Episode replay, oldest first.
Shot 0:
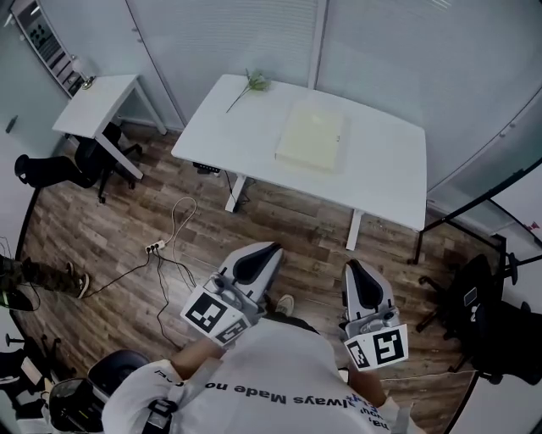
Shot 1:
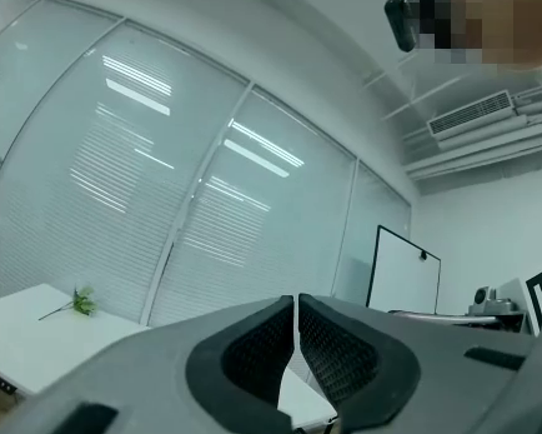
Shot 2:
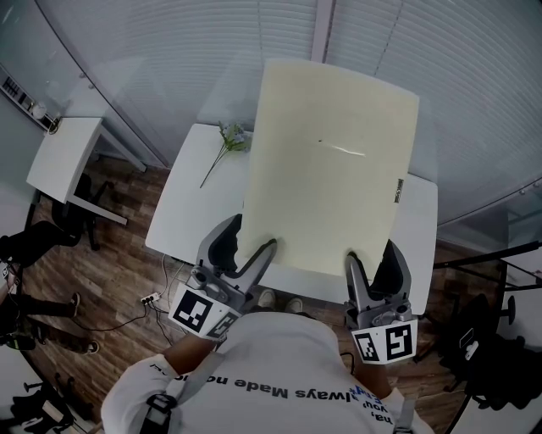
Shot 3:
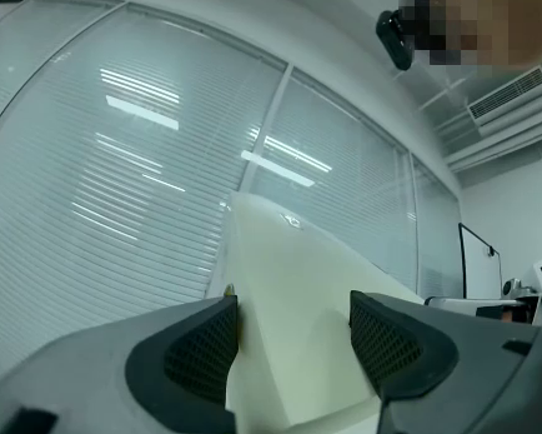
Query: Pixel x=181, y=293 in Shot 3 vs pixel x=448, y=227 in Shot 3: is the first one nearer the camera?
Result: yes
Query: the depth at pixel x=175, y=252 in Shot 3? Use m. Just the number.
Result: 0.52
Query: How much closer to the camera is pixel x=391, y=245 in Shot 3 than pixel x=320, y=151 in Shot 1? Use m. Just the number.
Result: 0.49
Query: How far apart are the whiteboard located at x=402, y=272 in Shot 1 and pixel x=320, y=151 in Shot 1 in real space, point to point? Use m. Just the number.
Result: 1.15
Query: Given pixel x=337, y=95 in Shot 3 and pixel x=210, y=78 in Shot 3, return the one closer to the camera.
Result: pixel x=210, y=78 in Shot 3
